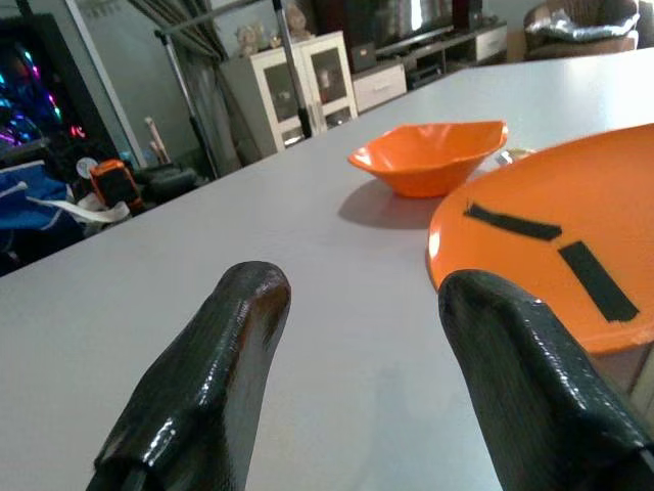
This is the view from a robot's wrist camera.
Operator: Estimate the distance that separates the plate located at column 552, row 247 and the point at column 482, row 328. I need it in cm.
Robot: 26
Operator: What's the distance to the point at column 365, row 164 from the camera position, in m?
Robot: 0.51
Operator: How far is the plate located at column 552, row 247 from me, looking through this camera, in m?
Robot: 0.30
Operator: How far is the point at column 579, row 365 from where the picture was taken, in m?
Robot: 0.06
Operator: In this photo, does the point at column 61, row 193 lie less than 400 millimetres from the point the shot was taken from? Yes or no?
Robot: no
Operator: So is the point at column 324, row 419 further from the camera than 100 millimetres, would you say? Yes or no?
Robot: yes
